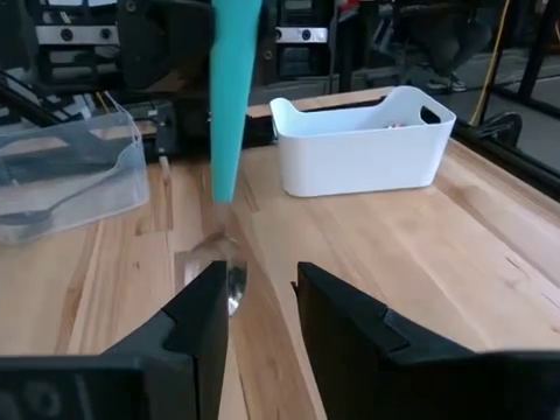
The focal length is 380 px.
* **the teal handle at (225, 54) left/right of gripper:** left
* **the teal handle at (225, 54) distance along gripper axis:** 3 in
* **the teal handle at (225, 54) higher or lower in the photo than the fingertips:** higher
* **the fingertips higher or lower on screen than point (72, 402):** higher
